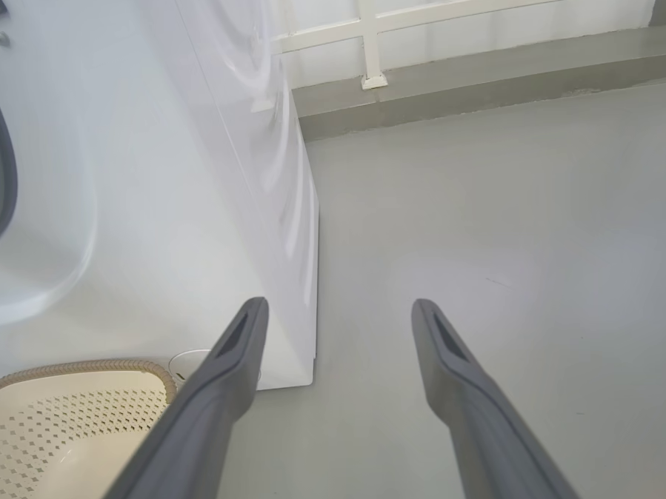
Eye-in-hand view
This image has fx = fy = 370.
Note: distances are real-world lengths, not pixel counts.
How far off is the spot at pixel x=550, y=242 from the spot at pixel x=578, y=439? approx 11.2 inches
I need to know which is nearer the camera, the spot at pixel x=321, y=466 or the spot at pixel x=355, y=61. The spot at pixel x=321, y=466, it seems.
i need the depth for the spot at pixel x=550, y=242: The camera is 21.3 inches from the spot at pixel x=550, y=242.
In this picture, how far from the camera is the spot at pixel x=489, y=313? The camera is 18.8 inches from the spot at pixel x=489, y=313.
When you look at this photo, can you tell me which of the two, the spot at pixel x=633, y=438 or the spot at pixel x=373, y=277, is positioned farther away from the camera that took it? The farther one is the spot at pixel x=373, y=277.
